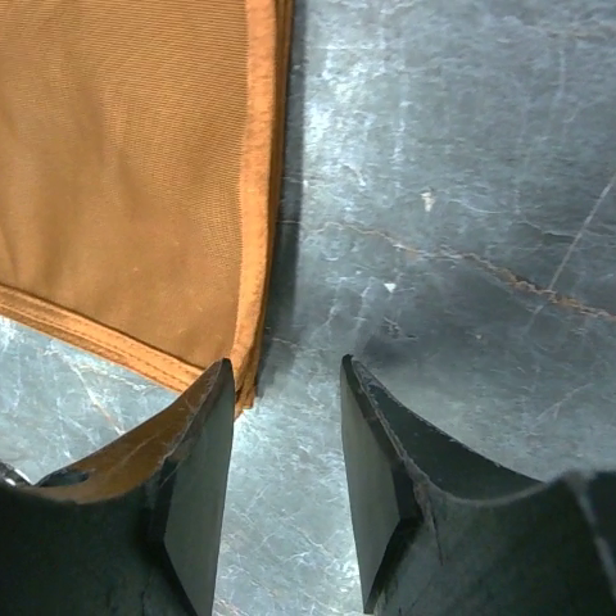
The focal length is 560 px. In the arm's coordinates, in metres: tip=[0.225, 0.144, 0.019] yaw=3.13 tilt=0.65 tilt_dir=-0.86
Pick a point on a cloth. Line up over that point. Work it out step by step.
Cloth: pixel (25, 144)
Going straight down, the gripper lands at: (309, 349)
Offset right in the image ≈ -0.103 m
Offset up in the image ≈ 0.052 m
Image right, in the arm's axes = (cos(yaw), sin(yaw)) = (cos(3.13), sin(3.13)) = (-1.000, 0.012)
Image up, in the arm's axes = (-sin(yaw), cos(yaw)) = (-0.012, -1.000)
Move = offset right · image right + offset up · image up = -0.103 · (-1.000, 0.012) + 0.052 · (-0.012, -1.000) = (0.102, -0.053) m
Goal = tip + move = (0.225, 0.144) + (0.102, -0.053) = (0.327, 0.091) m
Length of the move = √(0.102² + (-0.053)²) = 0.115 m
Lined up before the move (within 0.02 m)? 0.115 ≥ 0.02, so no
